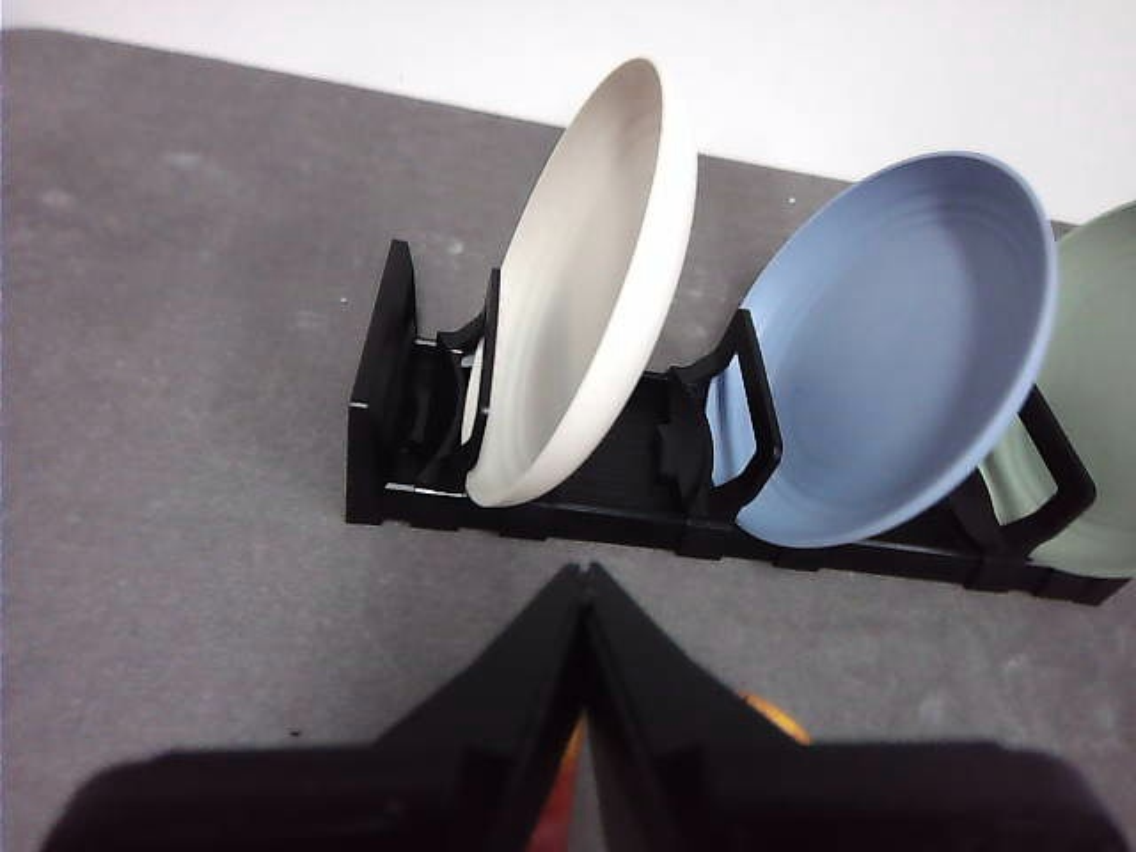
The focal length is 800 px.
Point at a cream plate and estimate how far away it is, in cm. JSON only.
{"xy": [593, 284], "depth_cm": 36.3}
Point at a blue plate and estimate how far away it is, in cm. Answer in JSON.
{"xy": [907, 348], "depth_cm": 38.4}
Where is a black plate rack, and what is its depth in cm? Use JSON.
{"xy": [586, 489], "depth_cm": 41.8}
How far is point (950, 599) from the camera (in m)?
0.423
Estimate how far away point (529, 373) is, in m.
0.381
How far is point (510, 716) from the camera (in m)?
0.084
